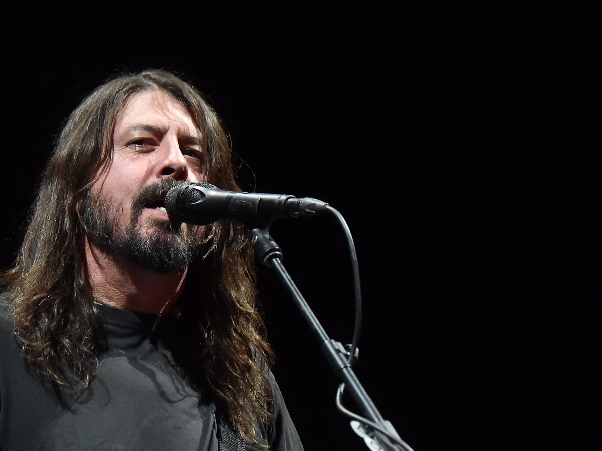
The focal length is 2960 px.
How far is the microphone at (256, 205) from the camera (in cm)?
320.6
